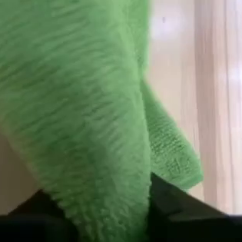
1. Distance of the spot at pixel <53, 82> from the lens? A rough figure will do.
The spot at pixel <53, 82> sits about 0.07 meters away.
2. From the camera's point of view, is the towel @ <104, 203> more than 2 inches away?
Yes.
